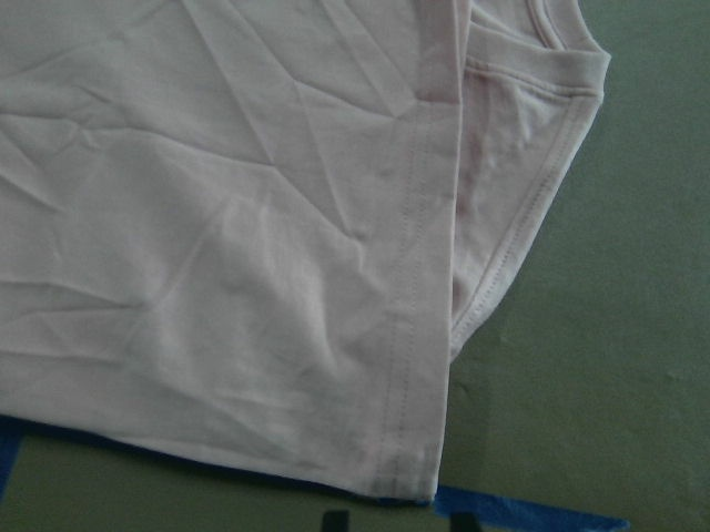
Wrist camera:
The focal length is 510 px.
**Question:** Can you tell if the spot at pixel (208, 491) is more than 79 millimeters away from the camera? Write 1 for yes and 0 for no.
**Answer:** 1

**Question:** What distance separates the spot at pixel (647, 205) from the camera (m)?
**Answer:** 0.214 meters

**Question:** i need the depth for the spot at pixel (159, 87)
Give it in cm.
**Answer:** 21.1 centimeters

